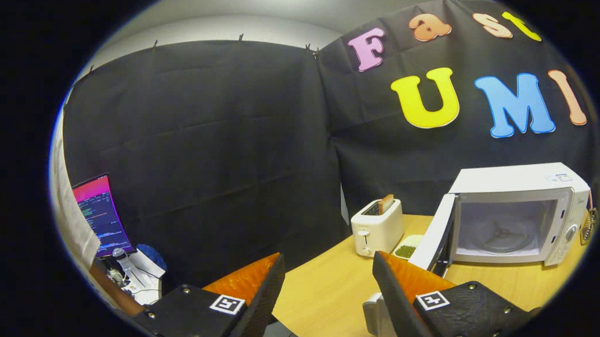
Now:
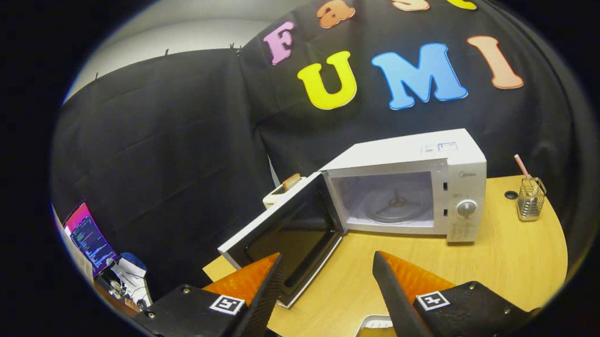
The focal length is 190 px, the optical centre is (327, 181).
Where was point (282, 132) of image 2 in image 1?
[364, 146]
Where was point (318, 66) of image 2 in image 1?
[416, 79]
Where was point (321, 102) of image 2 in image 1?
[418, 119]
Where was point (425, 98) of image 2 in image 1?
[522, 129]
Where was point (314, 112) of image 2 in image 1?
[406, 129]
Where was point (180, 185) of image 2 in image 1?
[235, 185]
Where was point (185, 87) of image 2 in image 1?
[259, 77]
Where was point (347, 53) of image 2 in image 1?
[449, 70]
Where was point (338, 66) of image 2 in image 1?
[439, 83]
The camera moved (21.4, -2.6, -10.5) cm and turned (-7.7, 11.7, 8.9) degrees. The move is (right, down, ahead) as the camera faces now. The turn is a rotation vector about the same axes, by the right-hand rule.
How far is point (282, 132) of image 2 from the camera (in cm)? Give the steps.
Match in image 1: (364, 146)
Lens distortion: too large to triangulate
Depth ≈ 106.7 cm
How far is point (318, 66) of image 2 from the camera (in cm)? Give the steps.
Match in image 1: (416, 79)
Lens distortion: too large to triangulate
Depth ≈ 77.3 cm
